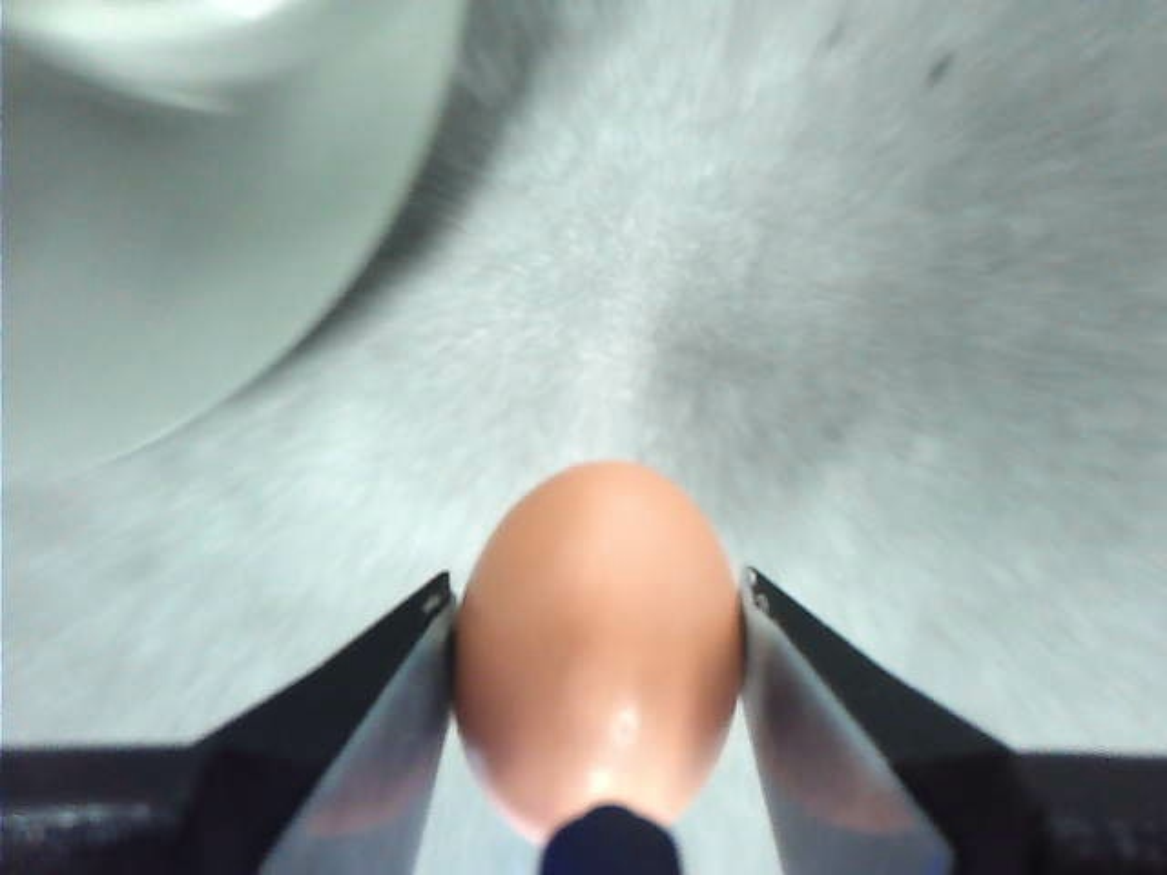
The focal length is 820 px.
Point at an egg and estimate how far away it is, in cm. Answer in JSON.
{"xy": [597, 627], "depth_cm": 10.4}
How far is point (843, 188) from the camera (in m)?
0.195
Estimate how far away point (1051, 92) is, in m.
0.188
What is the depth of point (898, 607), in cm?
20.1
